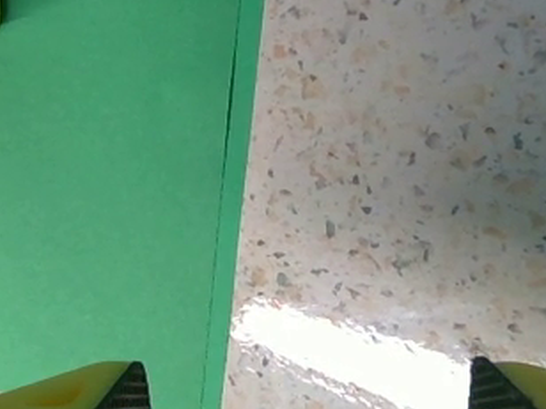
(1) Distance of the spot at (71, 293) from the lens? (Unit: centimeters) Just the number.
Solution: 17.2
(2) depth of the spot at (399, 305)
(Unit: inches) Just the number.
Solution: 5.0
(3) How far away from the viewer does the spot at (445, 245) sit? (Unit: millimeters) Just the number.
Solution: 121
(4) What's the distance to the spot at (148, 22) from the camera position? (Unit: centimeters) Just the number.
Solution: 14.5
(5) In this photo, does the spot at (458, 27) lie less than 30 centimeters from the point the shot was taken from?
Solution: Yes
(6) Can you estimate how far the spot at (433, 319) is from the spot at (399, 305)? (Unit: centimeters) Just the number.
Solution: 0.7
